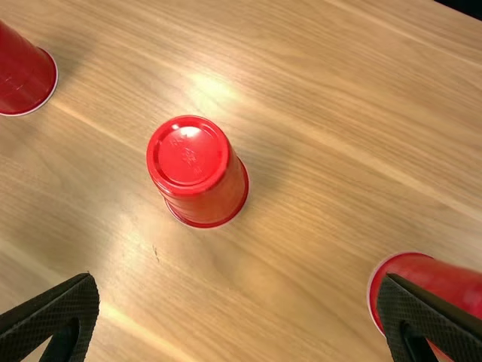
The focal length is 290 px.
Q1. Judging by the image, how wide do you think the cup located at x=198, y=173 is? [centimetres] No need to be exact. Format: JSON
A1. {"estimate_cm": 6}

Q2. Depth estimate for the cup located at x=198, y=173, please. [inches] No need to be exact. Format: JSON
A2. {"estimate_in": 8}

